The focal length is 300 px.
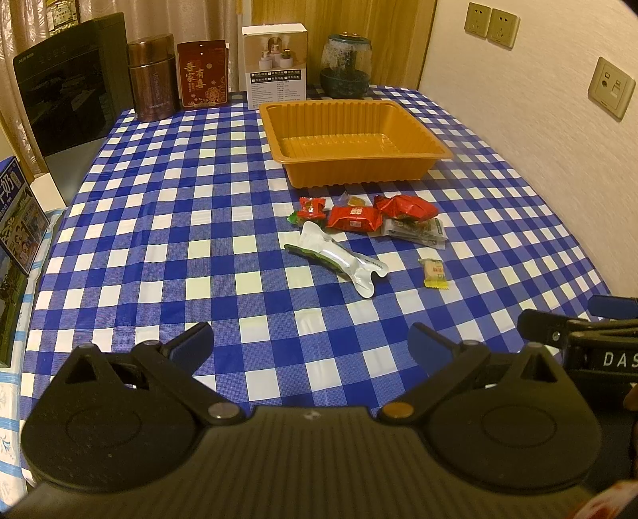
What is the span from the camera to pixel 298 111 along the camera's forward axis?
0.494 meters

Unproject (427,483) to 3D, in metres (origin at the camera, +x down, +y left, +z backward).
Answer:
(0.041, -0.021, -0.037)

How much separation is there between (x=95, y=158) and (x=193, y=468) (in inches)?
24.38

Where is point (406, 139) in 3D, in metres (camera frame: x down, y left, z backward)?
(-0.204, -0.172, -0.493)

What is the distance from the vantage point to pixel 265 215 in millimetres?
383

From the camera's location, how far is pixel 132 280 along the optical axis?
0.294 m

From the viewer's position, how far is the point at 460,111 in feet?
2.136

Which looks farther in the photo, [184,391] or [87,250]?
[87,250]

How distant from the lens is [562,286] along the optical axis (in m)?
0.325

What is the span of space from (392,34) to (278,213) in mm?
661

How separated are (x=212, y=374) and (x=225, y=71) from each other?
0.597m

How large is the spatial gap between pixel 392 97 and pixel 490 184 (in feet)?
1.299

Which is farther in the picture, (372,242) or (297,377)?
(372,242)

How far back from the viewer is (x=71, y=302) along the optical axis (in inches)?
10.35

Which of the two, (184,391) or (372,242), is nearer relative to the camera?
(184,391)

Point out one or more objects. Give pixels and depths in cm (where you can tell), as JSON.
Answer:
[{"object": "white box", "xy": [275, 66], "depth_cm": 53.7}, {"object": "clear packet", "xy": [417, 231]}, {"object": "brown canister", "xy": [152, 78], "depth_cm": 48.7}, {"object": "black appliance", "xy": [67, 86]}, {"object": "glass jar", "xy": [345, 66]}, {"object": "empty orange plastic tray", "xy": [432, 148], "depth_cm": 43.3}]

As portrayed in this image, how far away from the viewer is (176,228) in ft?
1.159

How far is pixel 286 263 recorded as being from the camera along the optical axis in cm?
33.2
